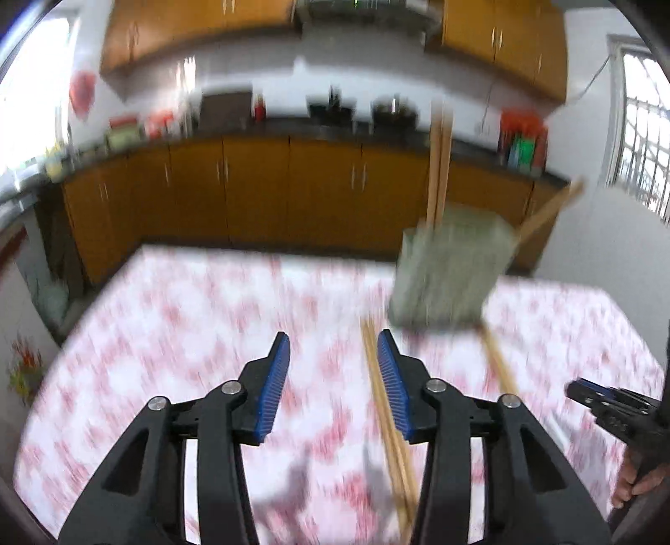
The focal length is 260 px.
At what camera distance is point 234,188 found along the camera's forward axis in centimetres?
133.1

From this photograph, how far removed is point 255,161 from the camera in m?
1.247

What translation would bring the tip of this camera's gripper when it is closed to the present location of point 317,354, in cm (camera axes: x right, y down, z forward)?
(-1.8, 5.8, 15.0)

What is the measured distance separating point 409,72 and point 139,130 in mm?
2118

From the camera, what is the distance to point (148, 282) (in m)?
0.339

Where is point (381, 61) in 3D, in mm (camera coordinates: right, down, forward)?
(332, -1464, 1331)

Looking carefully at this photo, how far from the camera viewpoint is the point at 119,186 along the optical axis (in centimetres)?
115.7

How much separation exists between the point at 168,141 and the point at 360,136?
3.622 ft

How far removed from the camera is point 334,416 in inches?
8.65

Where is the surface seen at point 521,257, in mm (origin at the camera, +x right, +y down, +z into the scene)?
(1390, -108, 1550)

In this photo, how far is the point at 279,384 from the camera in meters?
0.093

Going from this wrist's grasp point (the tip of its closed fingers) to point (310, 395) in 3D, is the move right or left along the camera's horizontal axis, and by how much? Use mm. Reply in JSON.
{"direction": "left", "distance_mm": 23}

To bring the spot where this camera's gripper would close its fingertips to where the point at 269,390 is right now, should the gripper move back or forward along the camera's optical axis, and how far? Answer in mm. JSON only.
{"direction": "back", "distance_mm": 51}

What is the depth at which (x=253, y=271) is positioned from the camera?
395 millimetres

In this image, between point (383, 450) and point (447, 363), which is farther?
point (447, 363)

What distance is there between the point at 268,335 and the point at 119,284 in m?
0.290

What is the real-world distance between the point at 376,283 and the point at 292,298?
133 mm

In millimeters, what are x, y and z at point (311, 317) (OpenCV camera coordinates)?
(-29, 58, 326)

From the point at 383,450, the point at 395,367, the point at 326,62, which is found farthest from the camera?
the point at 326,62

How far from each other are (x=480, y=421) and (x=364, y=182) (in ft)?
4.492

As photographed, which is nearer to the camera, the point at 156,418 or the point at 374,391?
the point at 156,418

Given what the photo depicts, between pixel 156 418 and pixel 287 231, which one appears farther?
pixel 287 231

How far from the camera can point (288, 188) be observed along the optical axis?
4.401 ft

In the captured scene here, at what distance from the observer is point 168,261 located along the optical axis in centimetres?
39.1

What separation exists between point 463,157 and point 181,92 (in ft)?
6.809

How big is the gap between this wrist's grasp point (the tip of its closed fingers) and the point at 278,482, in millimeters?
150

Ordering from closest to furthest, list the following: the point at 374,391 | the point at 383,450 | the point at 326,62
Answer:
the point at 383,450
the point at 374,391
the point at 326,62
